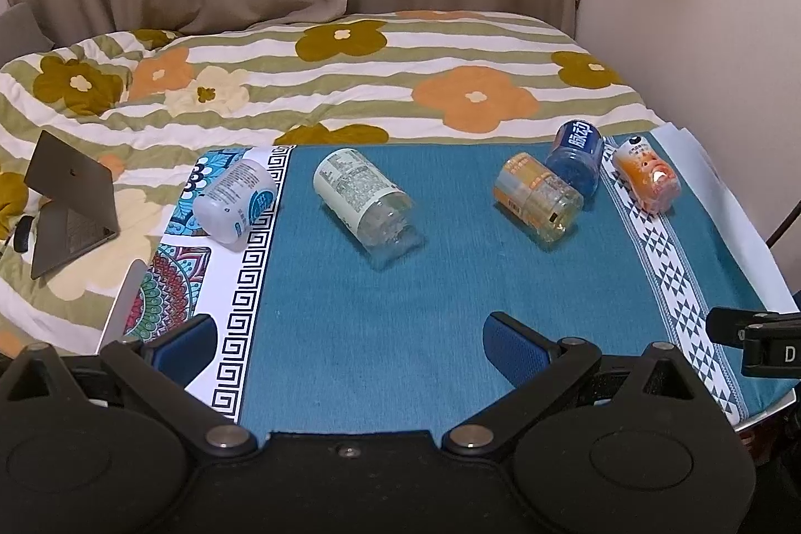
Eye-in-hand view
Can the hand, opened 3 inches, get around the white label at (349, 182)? Yes.
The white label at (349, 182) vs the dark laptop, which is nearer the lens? The closer one is the white label.
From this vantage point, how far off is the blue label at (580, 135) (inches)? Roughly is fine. Close to 16 inches.
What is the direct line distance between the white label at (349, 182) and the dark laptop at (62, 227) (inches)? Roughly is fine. I'd say 27 inches.
